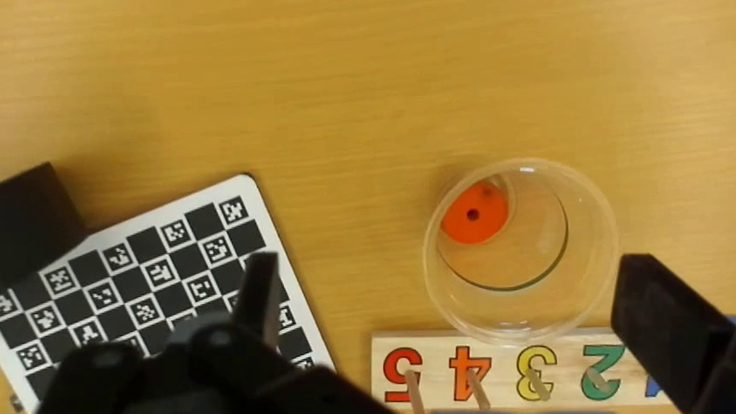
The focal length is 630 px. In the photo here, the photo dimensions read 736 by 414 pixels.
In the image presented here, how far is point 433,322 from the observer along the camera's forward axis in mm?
431

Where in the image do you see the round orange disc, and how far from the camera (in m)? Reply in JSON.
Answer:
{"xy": [473, 214], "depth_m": 0.405}

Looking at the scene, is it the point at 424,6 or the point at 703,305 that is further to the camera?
the point at 424,6

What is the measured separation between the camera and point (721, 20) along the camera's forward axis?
15.41 inches

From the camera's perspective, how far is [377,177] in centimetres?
40.3

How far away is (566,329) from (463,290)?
73 millimetres

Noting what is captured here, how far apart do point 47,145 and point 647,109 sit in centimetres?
37.8

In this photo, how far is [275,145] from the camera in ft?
1.292

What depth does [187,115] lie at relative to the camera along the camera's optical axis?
0.386 metres

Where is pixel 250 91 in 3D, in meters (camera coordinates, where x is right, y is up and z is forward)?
(-0.073, 0.072, 0.384)

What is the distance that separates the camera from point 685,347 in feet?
0.440

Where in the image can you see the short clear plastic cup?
(590, 245)

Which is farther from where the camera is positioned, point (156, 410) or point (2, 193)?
point (2, 193)

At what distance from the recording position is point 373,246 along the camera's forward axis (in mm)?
415

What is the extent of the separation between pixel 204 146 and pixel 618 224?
27.3cm

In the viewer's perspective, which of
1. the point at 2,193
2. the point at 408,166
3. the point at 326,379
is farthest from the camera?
the point at 408,166

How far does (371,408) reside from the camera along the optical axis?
0.090 meters

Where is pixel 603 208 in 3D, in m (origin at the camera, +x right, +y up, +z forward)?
(0.153, -0.001, 0.418)

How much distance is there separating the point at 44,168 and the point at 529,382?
33.3 cm
